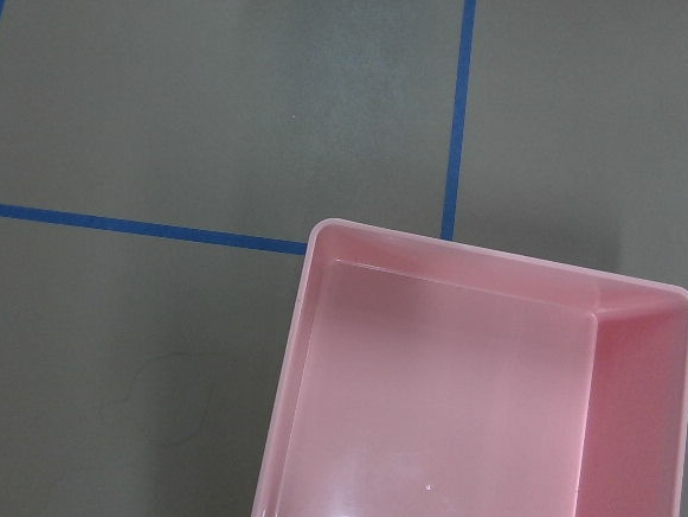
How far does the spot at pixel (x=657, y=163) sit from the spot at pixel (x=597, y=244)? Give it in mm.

90 mm.

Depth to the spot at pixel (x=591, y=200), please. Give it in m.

0.455 m.

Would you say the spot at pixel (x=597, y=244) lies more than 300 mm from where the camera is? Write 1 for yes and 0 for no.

1

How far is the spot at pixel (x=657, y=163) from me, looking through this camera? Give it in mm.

463 mm.

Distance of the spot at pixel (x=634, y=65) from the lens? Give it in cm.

47.4 cm.

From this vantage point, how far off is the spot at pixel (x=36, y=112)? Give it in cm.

44.4 cm.

